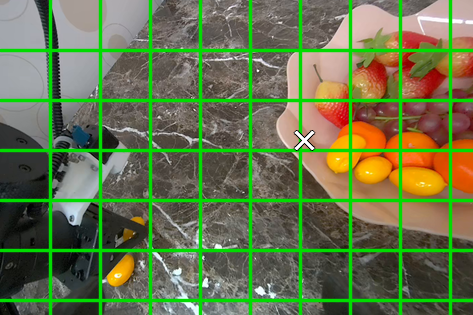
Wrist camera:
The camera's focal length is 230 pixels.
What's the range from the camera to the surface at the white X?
Approximately 0.248 metres

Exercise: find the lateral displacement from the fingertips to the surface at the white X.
Right 0.101 metres

